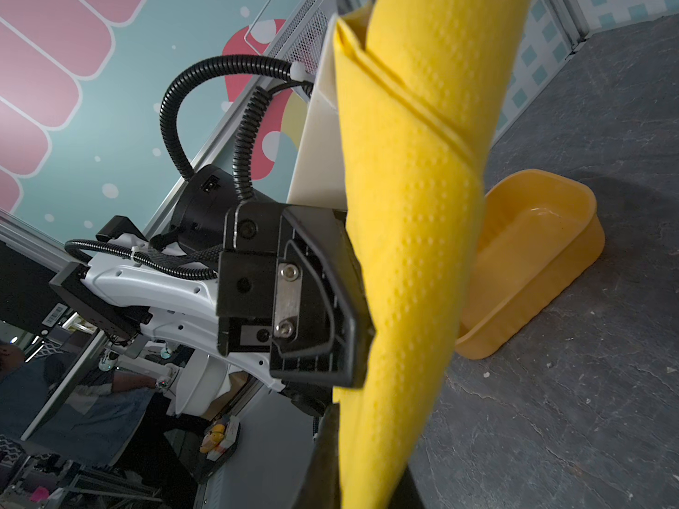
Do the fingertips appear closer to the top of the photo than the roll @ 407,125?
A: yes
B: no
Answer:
B
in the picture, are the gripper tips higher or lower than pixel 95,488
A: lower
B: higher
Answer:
B
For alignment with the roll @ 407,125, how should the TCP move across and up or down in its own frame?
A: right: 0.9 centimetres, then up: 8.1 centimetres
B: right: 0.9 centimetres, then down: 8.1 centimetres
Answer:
A
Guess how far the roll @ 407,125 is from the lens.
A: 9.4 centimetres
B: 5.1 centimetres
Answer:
B
